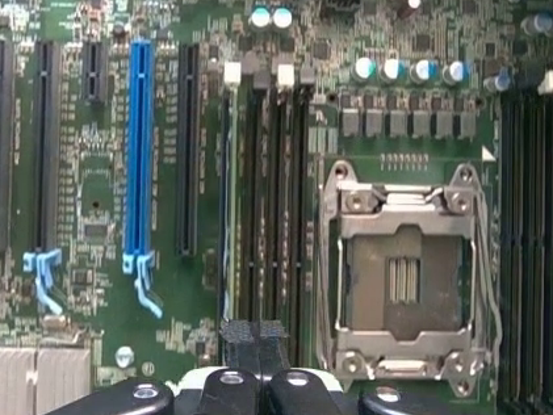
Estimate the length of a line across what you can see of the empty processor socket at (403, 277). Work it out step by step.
Real size ≈ 8.4 cm
Endpoints: (400, 186), (407, 379)
Size in the image = √((407 - 400)² + (379 - 186)²) = 193 px
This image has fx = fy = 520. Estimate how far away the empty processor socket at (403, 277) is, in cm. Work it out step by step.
Distance = focal length × real size / size in the image = 520 × 8.4 / 193 = 22.6 cm
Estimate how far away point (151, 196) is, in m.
0.23
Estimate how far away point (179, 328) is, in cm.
22.7
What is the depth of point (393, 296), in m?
0.23
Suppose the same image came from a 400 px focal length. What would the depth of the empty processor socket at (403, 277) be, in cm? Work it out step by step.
Distance = focal length × real size / size in the image = 400 × 8.4 / 193 = 17.4 cm
